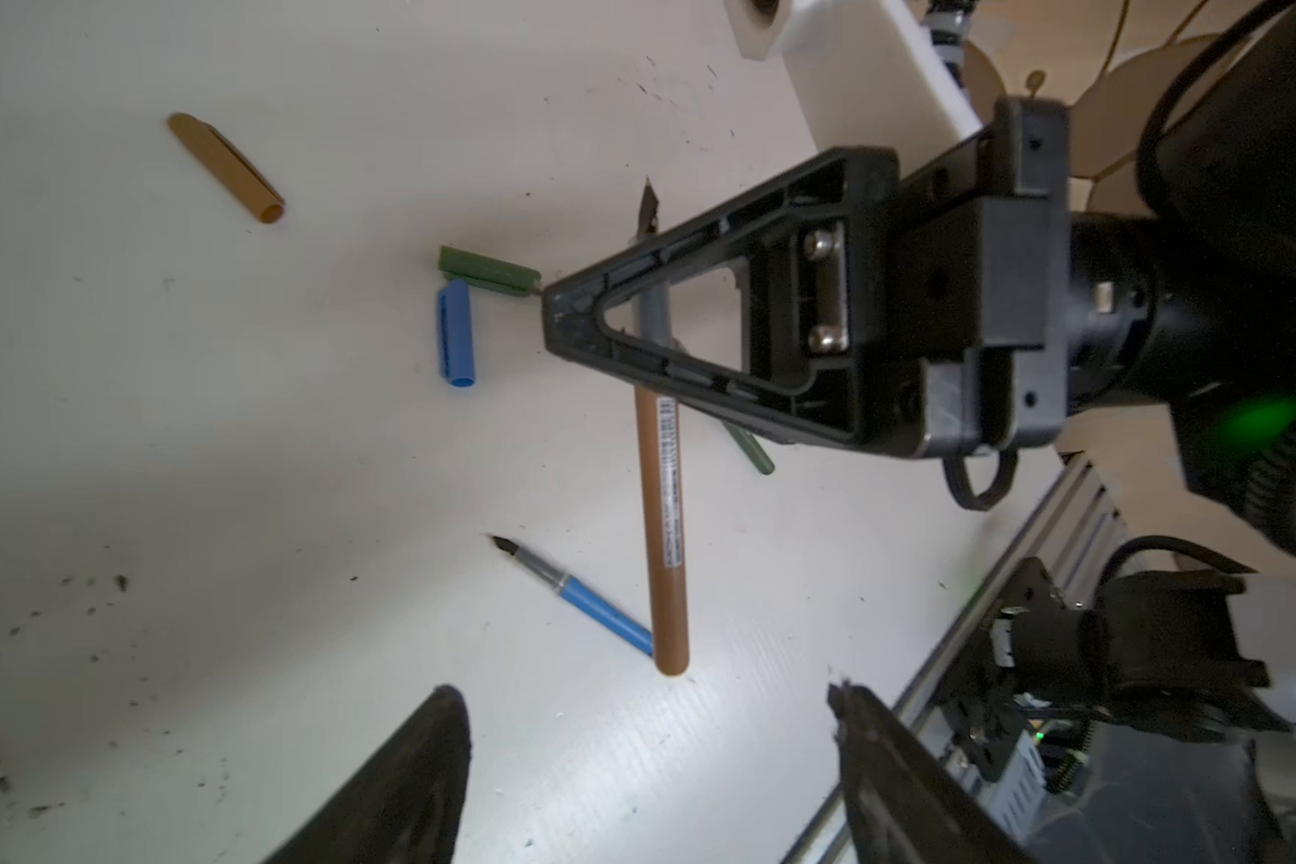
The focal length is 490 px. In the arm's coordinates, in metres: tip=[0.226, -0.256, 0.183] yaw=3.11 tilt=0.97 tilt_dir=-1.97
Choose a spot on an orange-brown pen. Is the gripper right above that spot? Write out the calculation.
Orange-brown pen: pixel (660, 515)
Going straight down, the gripper lands at: (484, 687)
Offset right in the image ≈ 0.013 m
Offset up in the image ≈ 0.042 m
Image right, in the arm's axes = (cos(yaw), sin(yaw)) = (cos(3.11), sin(3.11)) = (-1.000, 0.032)
Image up, in the arm's axes = (-sin(yaw), cos(yaw)) = (-0.032, -1.000)
Move = offset right × image right + offset up × image up = 0.013 × (-1.000, 0.032) + 0.042 × (-0.032, -1.000) = (-0.014, -0.042) m
Target = tip + move = (0.226, -0.256) + (-0.014, -0.042) = (0.212, -0.298) m
Distance to move = √((-0.014)² + (-0.042)²) = 0.044 m
Lined up (within 0.02 m)? 0.044 ≥ 0.02, so no
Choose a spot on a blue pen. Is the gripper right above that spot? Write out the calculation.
Blue pen: pixel (586, 601)
Going straight down, the gripper lands at: (484, 687)
Offset right in the image ≈ 0.046 m
Offset up in the image ≈ 0.036 m
Image right, in the arm's axes = (cos(yaw), sin(yaw)) = (cos(3.11), sin(3.11)) = (-1.000, 0.032)
Image up, in the arm's axes = (-sin(yaw), cos(yaw)) = (-0.032, -1.000)
Move = offset right × image right + offset up × image up = 0.046 × (-1.000, 0.032) + 0.036 × (-0.032, -1.000) = (-0.047, -0.035) m
Target = tip + move = (0.226, -0.256) + (-0.047, -0.035) = (0.179, -0.291) m
Distance to move = √((-0.047)² + (-0.035)²) = 0.059 m
Lined up (within 0.02 m)? 0.059 ≥ 0.02, so no
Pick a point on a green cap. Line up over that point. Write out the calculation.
Green cap: pixel (486, 273)
Going straight down, the gripper lands at: (484, 687)
Offset right in the image ≈ -0.029 m
Offset up in the image ≈ 0.206 m
Image right, in the arm's axes = (cos(yaw), sin(yaw)) = (cos(3.11), sin(3.11)) = (-1.000, 0.032)
Image up, in the arm's axes = (-sin(yaw), cos(yaw)) = (-0.032, -1.000)
Move = offset right × image right + offset up × image up = -0.029 × (-1.000, 0.032) + 0.206 × (-0.032, -1.000) = (0.022, -0.207) m
Target = tip + move = (0.226, -0.256) + (0.022, -0.207) = (0.248, -0.463) m
Distance to move = √(0.022² + (-0.207)²) = 0.208 m
Lined up to begin with (within 0.02 m)? 0.208 ≥ 0.02, so no
